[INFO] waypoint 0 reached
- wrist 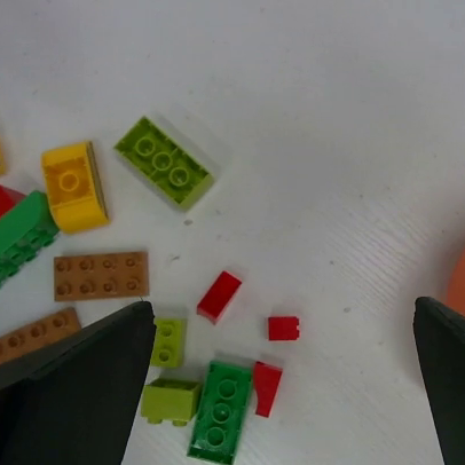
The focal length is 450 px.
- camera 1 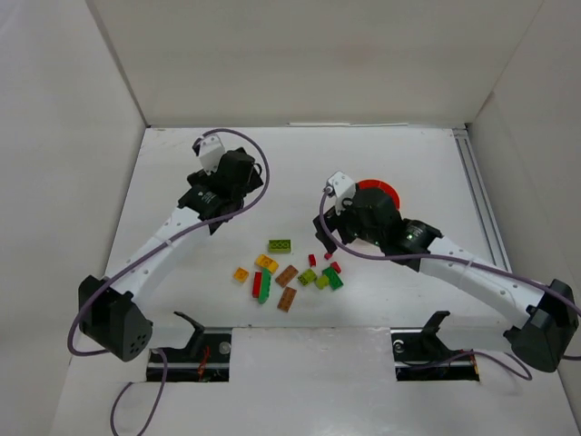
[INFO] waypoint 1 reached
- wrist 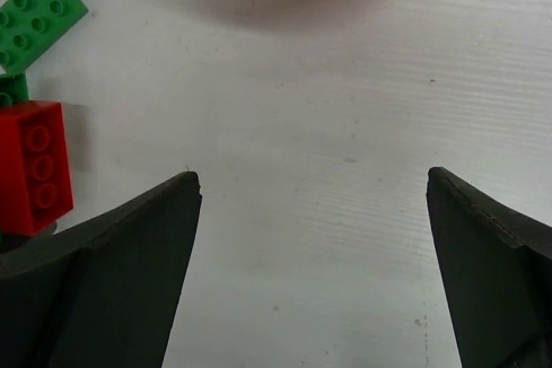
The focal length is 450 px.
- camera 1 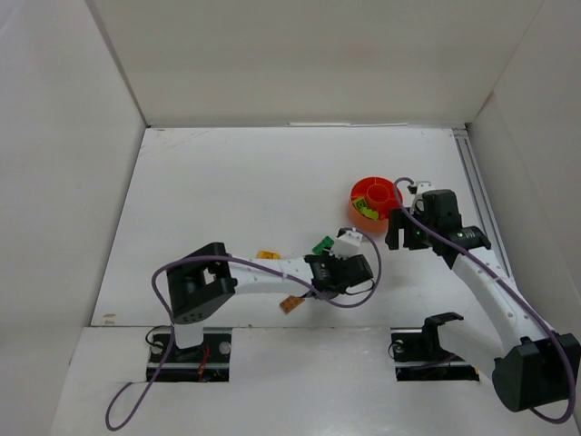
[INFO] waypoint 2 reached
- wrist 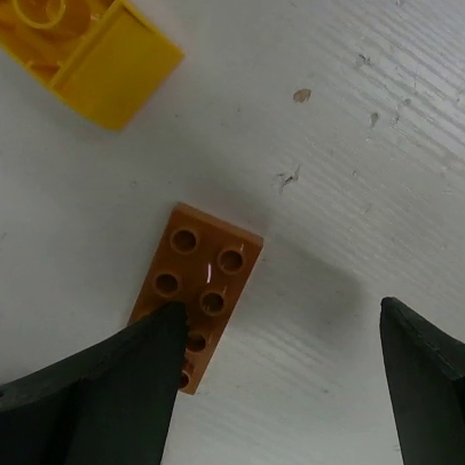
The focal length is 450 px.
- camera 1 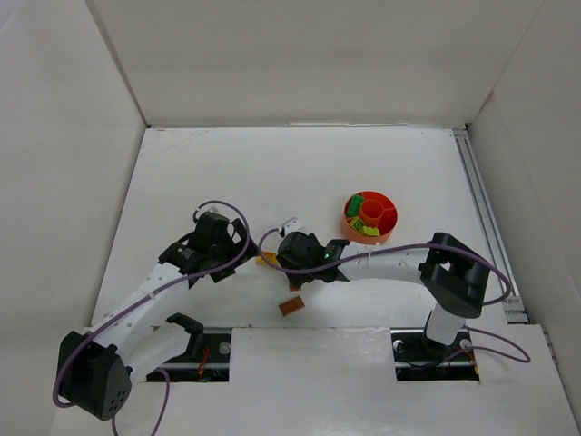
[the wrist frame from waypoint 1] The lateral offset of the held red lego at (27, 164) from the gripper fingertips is 0.146 meters left.
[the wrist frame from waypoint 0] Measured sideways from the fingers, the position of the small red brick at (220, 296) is 0.047 meters left.
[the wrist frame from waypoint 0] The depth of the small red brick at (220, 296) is 0.307 meters.
